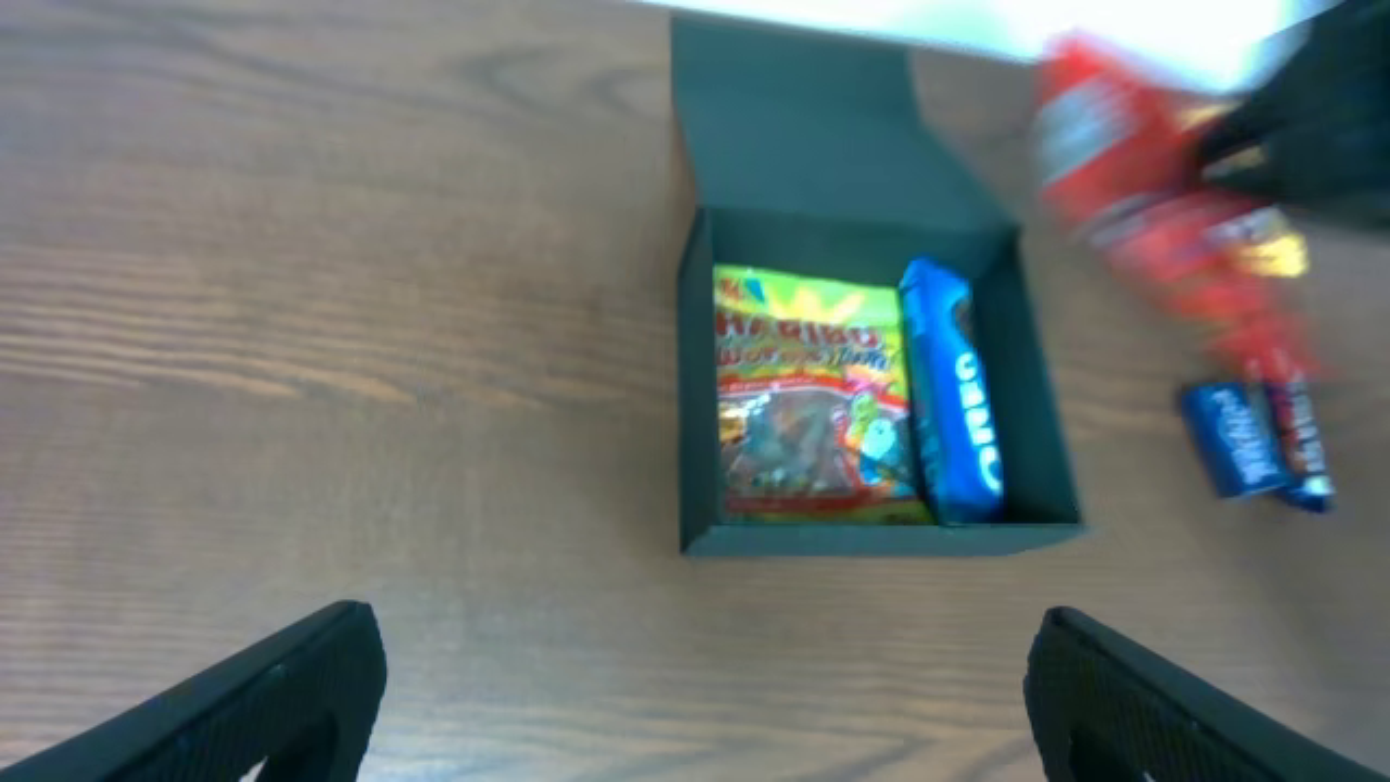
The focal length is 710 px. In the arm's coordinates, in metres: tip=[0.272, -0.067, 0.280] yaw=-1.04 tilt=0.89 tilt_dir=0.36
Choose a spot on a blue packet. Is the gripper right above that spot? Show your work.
Blue packet: at (958, 446)
Where the gripper would land: (578, 688)
Offset right in the picture ≈ 0.203 m
Offset up in the picture ≈ 0.130 m
Picture right, in the arm's axes = (cos(yaw), sin(yaw)) = (cos(-1.04), sin(-1.04)) = (0.506, -0.862)
Picture up, in the arm's axes = (-sin(yaw), cos(yaw)) = (0.862, 0.506)
Move = offset right * picture right + offset up * picture up = 0.203 * (0.506, -0.862) + 0.130 * (0.862, 0.506) = (0.215, -0.109) m
New position = tip + move = (0.272, -0.067) + (0.215, -0.109) = (0.487, -0.176) m
Length of the move = sqrt(0.215^2 + (-0.109)^2) = 0.241 m
Lined up (within 0.02 m)? 0.241 >= 0.02, so no
